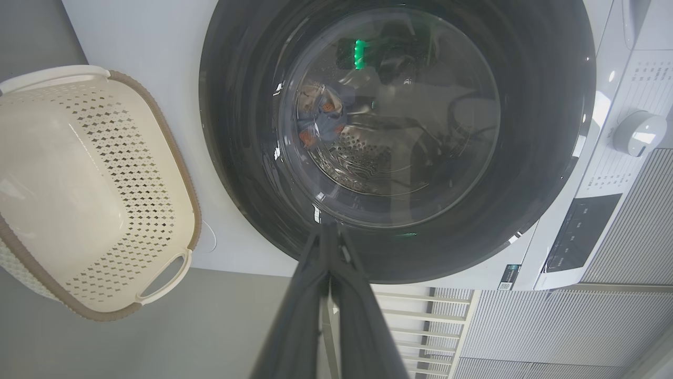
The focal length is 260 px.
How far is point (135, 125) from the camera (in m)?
0.378
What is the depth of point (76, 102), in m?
0.339
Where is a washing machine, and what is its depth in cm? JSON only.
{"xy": [414, 119], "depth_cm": 35.3}
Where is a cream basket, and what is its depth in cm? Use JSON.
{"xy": [101, 215], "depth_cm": 41.8}
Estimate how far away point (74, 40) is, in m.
0.366
